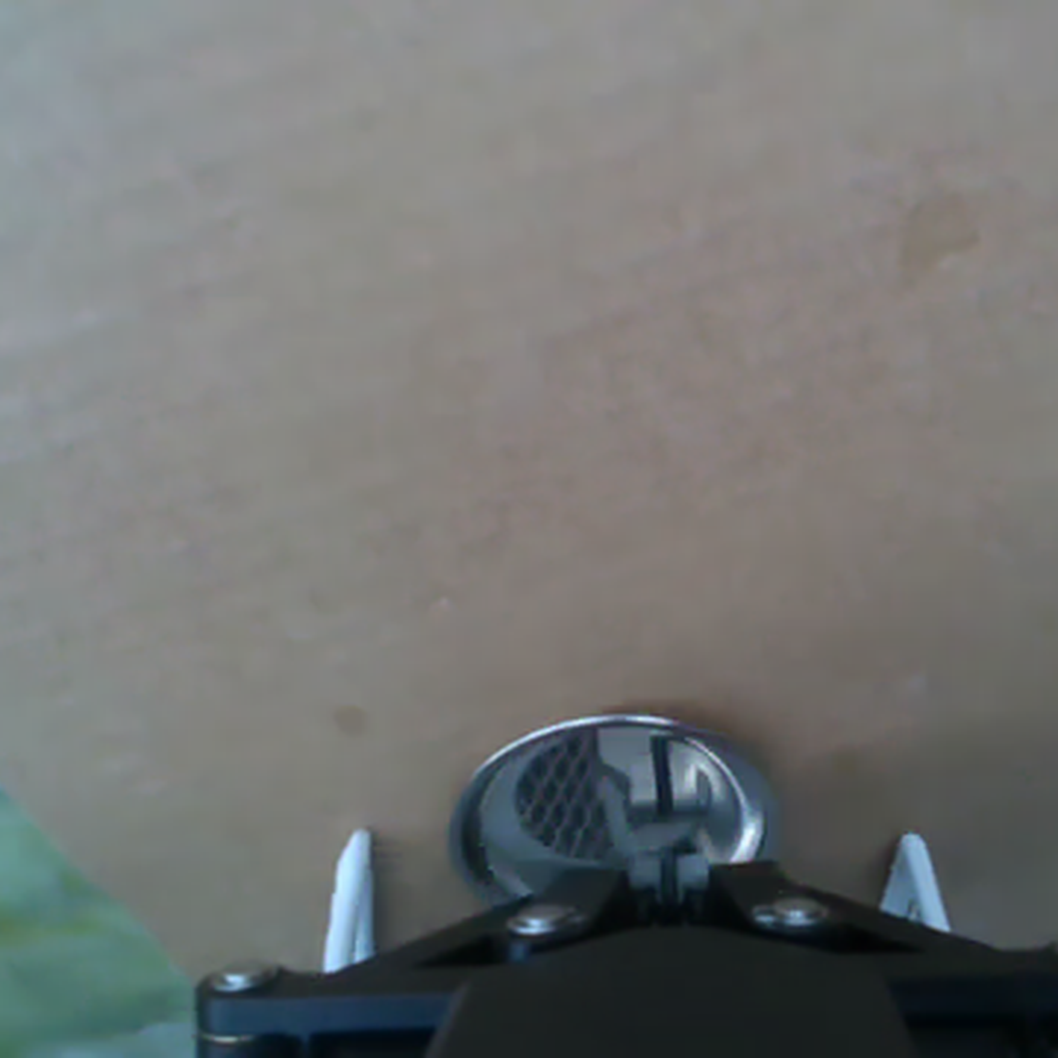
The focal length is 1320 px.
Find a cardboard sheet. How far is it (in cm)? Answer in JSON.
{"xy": [936, 383], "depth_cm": 20.7}
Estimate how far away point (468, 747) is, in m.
0.246
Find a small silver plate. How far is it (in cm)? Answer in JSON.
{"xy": [556, 809], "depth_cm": 25.2}
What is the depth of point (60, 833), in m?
0.251
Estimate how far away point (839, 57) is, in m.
0.175
